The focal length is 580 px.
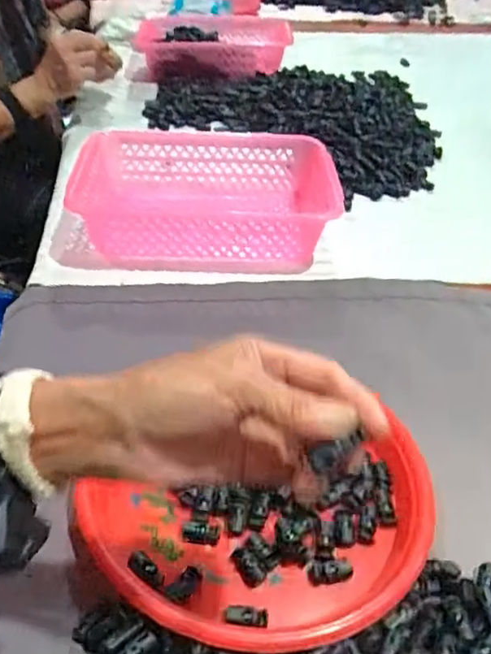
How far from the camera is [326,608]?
373 millimetres

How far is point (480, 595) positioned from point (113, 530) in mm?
248

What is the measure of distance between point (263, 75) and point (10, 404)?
987mm

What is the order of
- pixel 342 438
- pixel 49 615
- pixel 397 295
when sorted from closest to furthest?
1. pixel 342 438
2. pixel 49 615
3. pixel 397 295

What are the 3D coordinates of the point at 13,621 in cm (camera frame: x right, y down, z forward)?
(-14.9, 18.9, 35.6)

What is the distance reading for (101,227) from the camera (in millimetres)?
672

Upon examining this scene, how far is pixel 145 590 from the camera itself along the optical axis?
361mm

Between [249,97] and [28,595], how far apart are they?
94.0cm

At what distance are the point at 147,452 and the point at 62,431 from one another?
0.044m

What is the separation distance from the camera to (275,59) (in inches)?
48.65

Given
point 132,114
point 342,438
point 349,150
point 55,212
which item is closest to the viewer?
point 342,438

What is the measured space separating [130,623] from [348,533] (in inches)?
6.44

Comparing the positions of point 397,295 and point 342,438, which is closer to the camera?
point 342,438

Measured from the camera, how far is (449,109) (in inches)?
44.15

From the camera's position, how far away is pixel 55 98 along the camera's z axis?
99.2cm

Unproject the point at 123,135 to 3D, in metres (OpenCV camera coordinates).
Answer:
(-0.167, -0.260, 0.796)

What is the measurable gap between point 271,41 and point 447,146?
427mm

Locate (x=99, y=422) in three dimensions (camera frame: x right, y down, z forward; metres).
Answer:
(-0.066, 0.043, 0.258)

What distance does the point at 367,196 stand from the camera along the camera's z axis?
0.845 metres

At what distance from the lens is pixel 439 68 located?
1197 mm

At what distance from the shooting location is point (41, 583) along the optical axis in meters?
0.375

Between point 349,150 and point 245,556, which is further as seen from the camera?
point 349,150

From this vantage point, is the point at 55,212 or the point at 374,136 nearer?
the point at 55,212
